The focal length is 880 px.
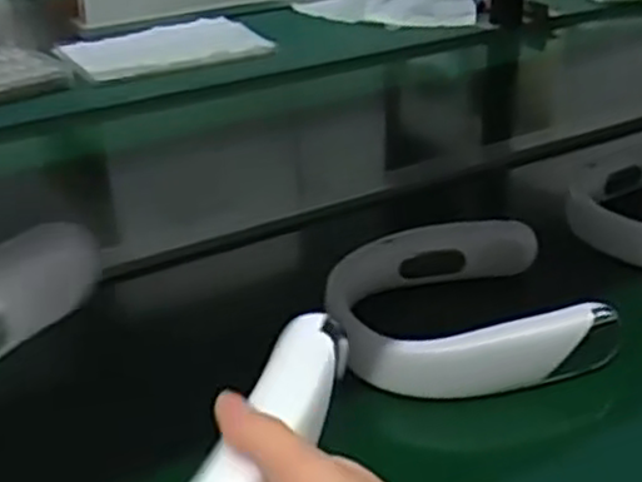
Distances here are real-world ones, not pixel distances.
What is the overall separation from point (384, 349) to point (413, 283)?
0.422 feet

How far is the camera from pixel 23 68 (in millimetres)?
1342

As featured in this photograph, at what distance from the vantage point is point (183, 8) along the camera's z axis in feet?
5.427

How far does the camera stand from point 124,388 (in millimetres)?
2419

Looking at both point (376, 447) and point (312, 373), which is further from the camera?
point (376, 447)

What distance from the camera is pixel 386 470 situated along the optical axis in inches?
25.59

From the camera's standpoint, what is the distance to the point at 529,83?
224.4 cm

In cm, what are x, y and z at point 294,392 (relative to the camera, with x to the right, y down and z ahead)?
(-1.1, 6.5, 38.3)

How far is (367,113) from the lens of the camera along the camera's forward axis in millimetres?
1931

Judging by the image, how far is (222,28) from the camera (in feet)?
5.015

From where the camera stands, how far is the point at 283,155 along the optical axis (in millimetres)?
1837

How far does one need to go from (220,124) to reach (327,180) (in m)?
0.262

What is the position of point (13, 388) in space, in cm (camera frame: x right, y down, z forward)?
(-81.9, 39.3, 233.7)

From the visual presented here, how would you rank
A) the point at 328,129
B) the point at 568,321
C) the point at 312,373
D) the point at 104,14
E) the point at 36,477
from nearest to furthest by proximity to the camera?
the point at 312,373 < the point at 568,321 < the point at 104,14 < the point at 328,129 < the point at 36,477

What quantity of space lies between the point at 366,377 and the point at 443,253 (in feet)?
0.544

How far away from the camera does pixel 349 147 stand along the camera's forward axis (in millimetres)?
1922

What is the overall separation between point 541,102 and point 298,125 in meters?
0.753

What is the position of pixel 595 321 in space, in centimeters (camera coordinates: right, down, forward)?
(19.7, 5.8, 64.1)

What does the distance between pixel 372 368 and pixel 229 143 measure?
120.4 cm

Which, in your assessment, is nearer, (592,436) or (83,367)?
(592,436)

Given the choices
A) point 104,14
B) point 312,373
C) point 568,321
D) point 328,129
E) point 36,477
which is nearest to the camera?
point 312,373

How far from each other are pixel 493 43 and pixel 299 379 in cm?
129.5

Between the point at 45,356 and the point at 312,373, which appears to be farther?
the point at 45,356
